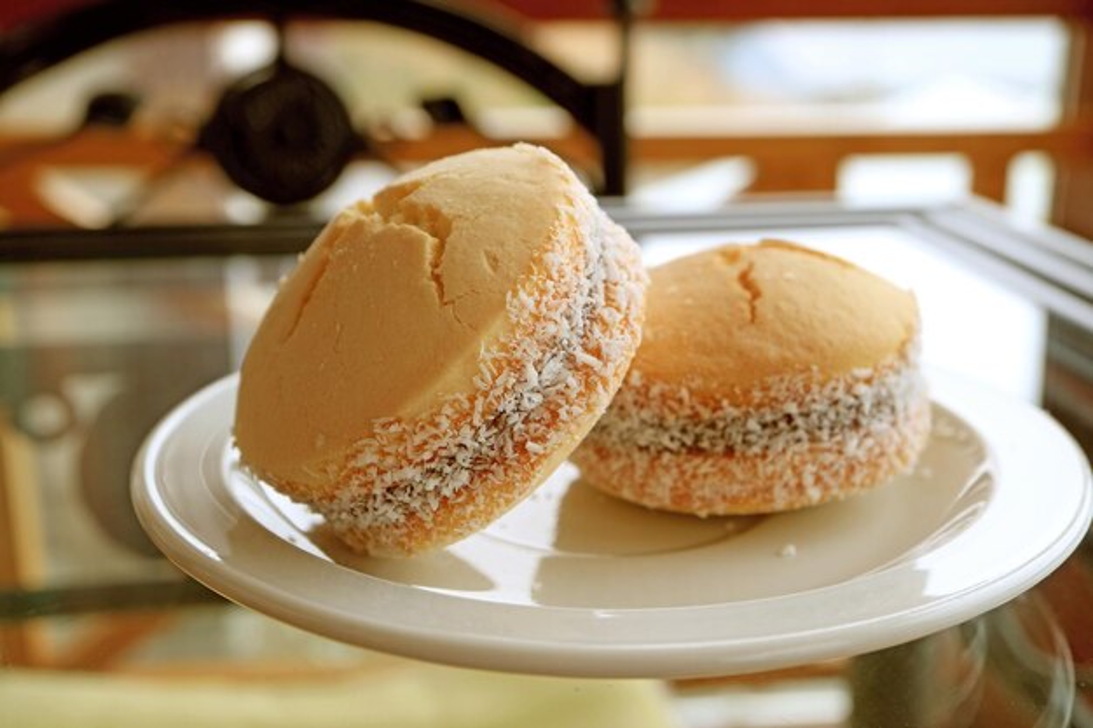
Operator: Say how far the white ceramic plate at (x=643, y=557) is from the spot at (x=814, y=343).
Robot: 5.0 cm.
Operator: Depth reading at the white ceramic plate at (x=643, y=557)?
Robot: 36.2 cm.
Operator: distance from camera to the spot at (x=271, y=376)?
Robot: 35.7 cm.
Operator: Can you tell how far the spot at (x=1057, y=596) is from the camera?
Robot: 35.8 cm.
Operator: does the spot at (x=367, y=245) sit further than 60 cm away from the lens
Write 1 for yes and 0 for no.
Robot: 0
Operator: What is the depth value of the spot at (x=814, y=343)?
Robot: 37.0 cm.
